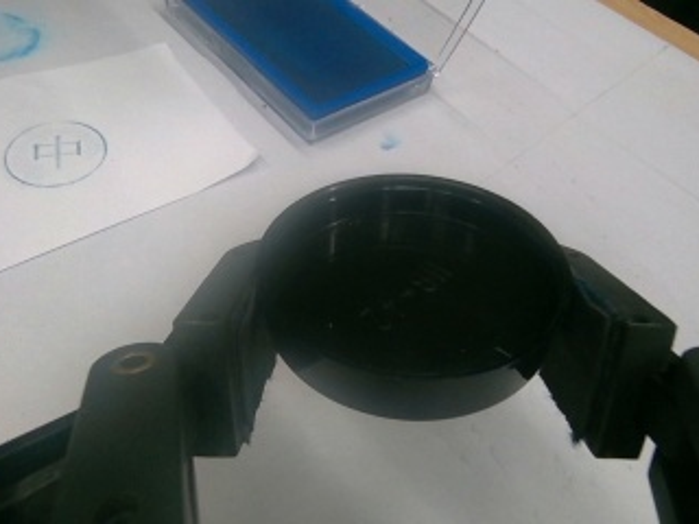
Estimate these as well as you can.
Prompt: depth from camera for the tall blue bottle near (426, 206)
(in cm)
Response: tall blue bottle not found

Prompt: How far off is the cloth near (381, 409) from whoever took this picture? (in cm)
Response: no cloth visible

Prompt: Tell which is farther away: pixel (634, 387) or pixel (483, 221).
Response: pixel (483, 221)

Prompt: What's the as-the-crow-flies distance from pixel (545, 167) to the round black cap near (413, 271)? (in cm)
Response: 19.1

